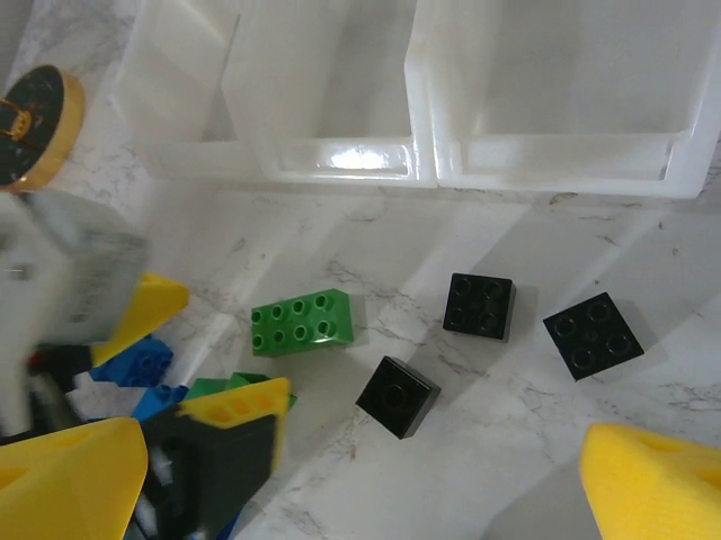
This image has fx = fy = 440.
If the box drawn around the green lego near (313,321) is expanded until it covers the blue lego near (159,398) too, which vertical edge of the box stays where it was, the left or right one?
right
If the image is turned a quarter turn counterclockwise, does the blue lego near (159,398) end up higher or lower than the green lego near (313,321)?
lower
